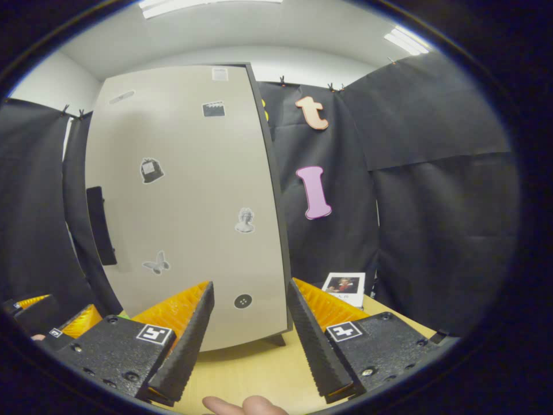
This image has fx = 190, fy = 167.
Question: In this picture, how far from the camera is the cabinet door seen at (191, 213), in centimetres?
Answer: 27.6 cm

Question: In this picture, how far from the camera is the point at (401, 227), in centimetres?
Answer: 101.7 cm

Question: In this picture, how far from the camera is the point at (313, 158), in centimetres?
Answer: 110.3 cm

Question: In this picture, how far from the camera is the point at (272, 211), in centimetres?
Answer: 33.0 cm

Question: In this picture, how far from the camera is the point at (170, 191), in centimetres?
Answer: 26.2 cm

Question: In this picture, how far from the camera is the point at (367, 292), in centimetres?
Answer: 114.2 cm

